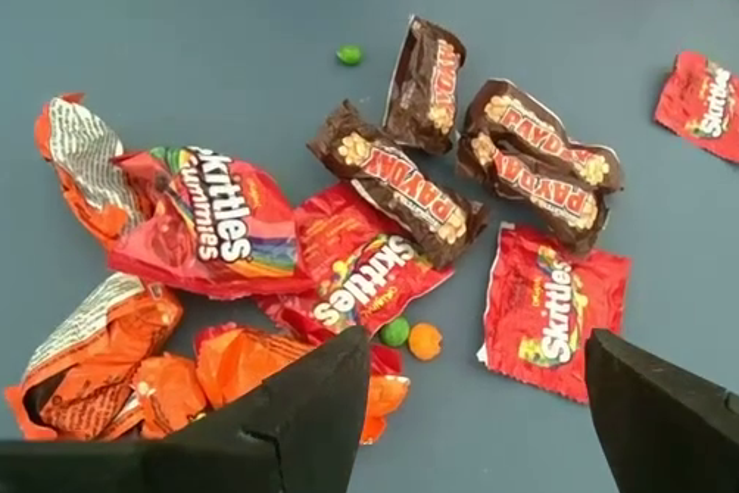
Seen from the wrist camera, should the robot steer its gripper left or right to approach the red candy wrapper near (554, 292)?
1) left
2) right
2

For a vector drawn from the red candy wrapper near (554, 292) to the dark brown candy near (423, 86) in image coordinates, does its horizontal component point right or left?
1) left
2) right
1

